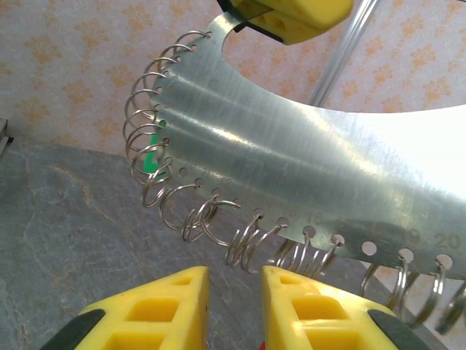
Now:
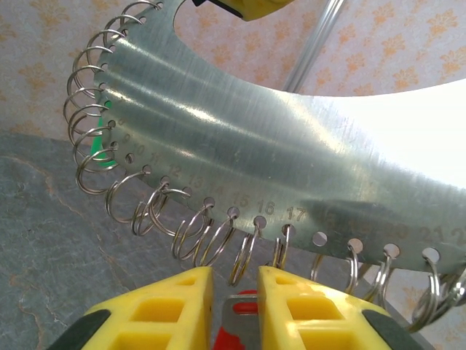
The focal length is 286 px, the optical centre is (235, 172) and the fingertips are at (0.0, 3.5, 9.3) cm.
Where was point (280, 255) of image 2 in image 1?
[326, 264]
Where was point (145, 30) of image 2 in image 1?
[196, 57]
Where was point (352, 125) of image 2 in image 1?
[386, 141]
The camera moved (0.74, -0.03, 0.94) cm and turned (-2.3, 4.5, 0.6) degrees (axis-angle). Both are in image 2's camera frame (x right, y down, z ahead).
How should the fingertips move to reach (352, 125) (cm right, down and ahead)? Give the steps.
In image 1: (386, 141)
Lens distortion: small
Corrected for the turn = (386, 141) rotated by (2.3, -4.5, -0.6) degrees = (359, 129)
Shift in x = 359 - 352 = 7 px, too small to triangulate
Depth by eye: about 9.1 cm
Right of the camera = (x - centre x) * depth / focal length = (352 - 235) * 9.1 / 286 = 3.7 cm
Down from the camera = (y - centre y) * depth / focal length = (125 - 172) * 9.1 / 286 = -1.5 cm
From the fingertips = (right, down, depth) - fingertips = (3.7, -1.5, 9.1) - (0.0, 3.5, 9.3) = (3.7, -5.0, -0.2) cm
Between the fingers? no
